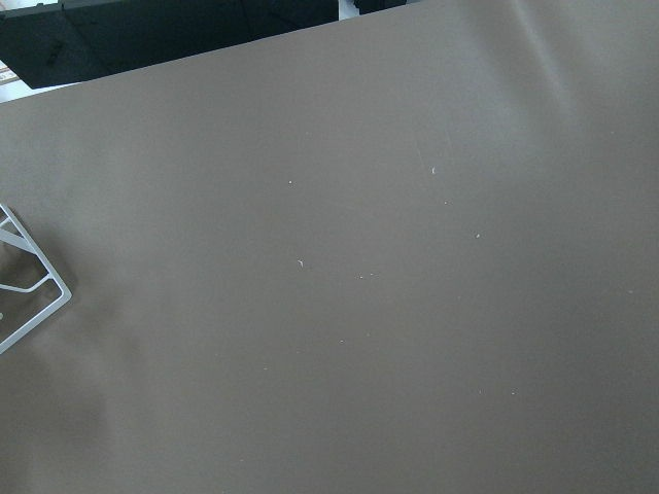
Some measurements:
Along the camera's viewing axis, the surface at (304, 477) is 16.4 inches out.
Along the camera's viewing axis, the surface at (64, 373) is 17.6 inches out.
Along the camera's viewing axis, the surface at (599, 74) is 20.2 inches out.
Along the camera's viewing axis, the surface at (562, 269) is 18.1 inches out.
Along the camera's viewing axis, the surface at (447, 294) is 17.9 inches out.
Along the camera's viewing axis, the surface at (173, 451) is 16.8 inches out.
